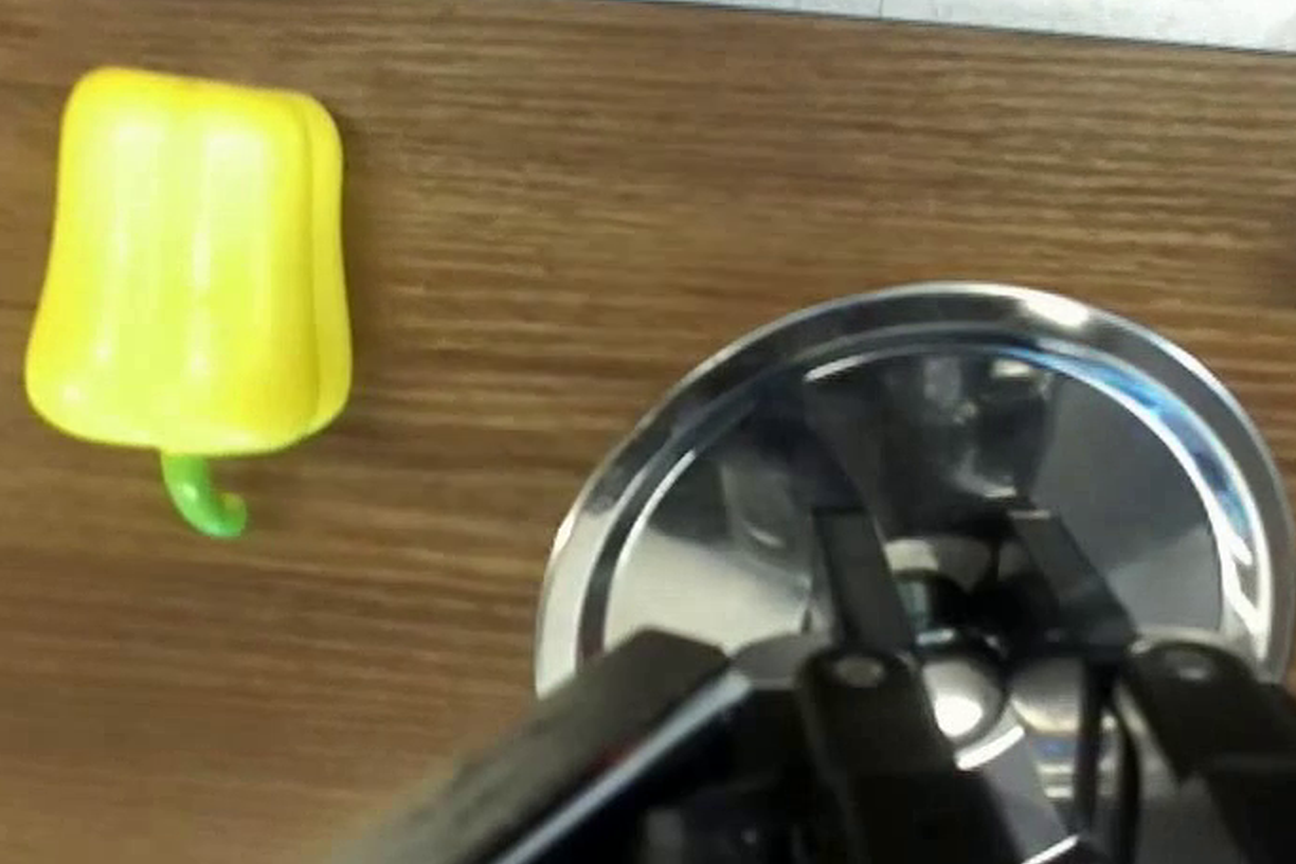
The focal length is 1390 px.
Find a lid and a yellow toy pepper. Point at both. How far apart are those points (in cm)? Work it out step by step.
Lid: at (991, 400), depth: about 18.9 cm
Yellow toy pepper: at (190, 353), depth: about 22.9 cm
Difference across the image: about 12.5 cm
Depth difference = 22.9 - 18.9 = 4.0 cm
Total distance = sqrt(difference across the image^2 + depth difference^2) = sqrt(12.5^2 + 4.0^2) = 13.1 cm
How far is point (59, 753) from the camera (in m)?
0.287
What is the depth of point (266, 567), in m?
0.275
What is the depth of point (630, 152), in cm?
25.2
